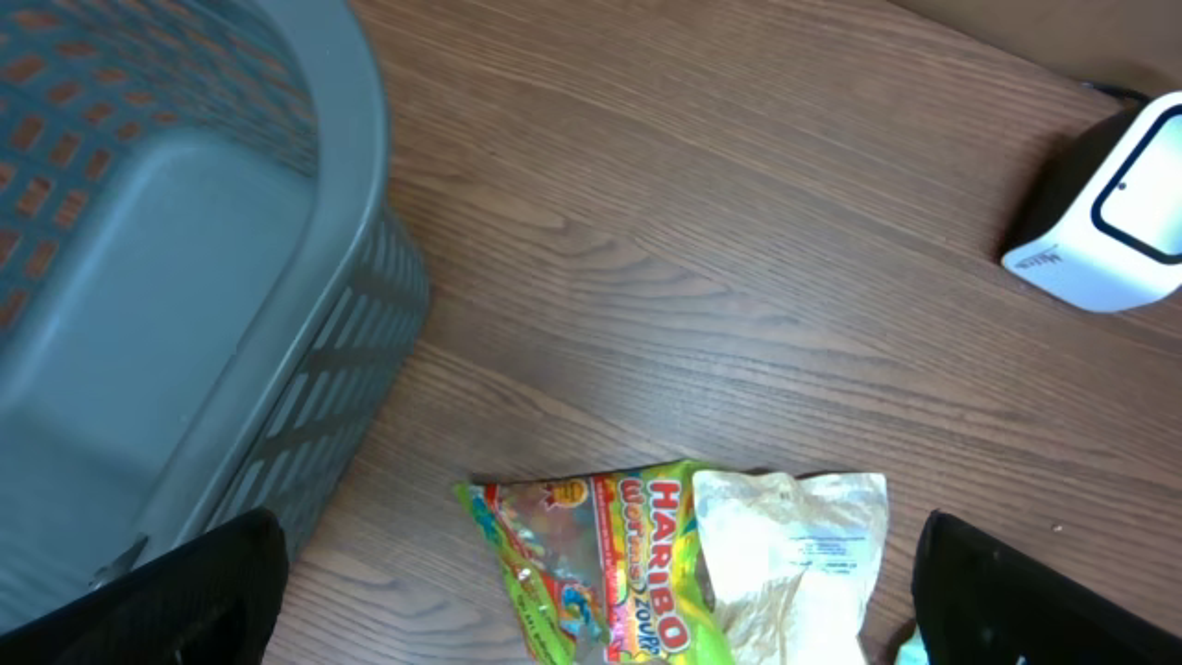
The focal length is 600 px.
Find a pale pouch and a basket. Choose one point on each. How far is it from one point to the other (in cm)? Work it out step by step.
Pale pouch: pixel (795, 532), depth ≈ 38.2 cm
Basket: pixel (215, 278), depth ≈ 42.4 cm
Offset across the image ≈ 43.2 cm
Depth offset = 42.4 - 38.2 = 4.2 cm
Straight-line distance = sqrt(offset across the image^2 + depth offset^2) = sqrt(43.2^2 + 4.2^2) = 43.4 cm
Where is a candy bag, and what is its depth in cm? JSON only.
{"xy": [593, 534], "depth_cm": 39.4}
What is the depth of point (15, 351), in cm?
40.5
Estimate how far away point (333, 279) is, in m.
0.17
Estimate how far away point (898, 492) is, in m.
0.43
